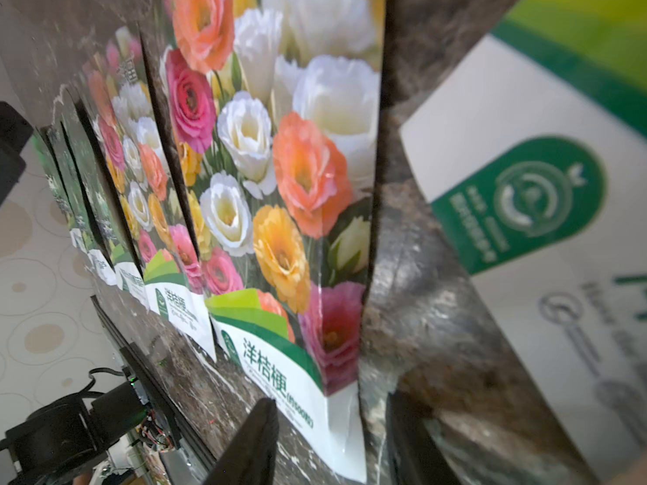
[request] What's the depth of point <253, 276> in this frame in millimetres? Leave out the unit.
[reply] 126
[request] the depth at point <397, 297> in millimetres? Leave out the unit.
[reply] 82
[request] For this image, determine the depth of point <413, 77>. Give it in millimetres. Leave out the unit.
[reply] 61
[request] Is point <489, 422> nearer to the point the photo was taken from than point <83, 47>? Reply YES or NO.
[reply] YES
